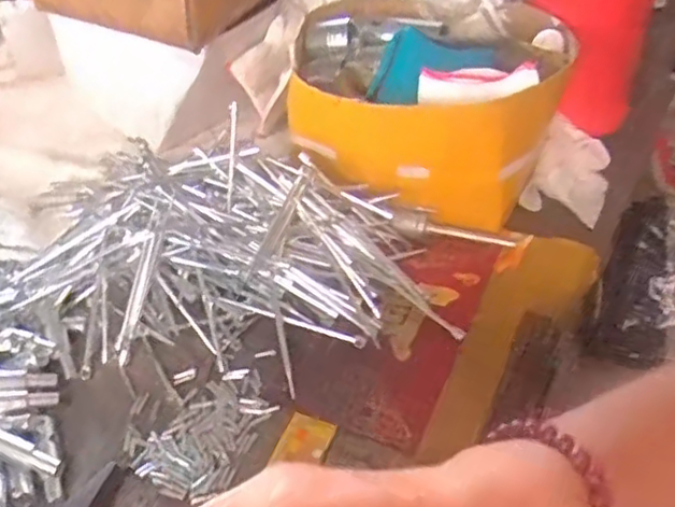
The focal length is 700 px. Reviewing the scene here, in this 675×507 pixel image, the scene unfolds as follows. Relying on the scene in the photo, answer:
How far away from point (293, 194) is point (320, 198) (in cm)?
1.9

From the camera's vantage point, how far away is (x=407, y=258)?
1.488 feet

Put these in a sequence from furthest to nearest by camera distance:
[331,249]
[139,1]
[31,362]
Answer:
[139,1] → [331,249] → [31,362]

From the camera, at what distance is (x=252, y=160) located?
446 mm

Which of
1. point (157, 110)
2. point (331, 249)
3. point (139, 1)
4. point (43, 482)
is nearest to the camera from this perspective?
point (43, 482)

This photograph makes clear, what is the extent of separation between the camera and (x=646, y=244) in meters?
0.971

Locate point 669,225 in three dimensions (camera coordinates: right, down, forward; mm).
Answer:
(455, -38, 972)

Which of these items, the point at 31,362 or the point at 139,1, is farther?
the point at 139,1

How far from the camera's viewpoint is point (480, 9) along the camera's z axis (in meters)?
0.498

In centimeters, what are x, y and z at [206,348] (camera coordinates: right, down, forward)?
(-7.5, 5.4, 39.9)

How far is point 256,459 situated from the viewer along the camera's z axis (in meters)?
0.349

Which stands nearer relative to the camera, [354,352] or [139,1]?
[354,352]

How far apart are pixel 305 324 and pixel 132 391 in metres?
0.103

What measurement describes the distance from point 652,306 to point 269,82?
2.063 ft

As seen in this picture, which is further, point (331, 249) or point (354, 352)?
point (331, 249)

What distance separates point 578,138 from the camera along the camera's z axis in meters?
0.510

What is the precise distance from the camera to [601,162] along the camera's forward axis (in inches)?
19.51

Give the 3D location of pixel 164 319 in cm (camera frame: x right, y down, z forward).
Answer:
(-10.0, 3.8, 40.3)

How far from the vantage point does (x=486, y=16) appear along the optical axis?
0.499 meters

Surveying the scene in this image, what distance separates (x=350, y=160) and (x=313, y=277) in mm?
90

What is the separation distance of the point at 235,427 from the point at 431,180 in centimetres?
20.1

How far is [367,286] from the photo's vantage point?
42.4 cm

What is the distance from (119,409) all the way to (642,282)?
2.510ft
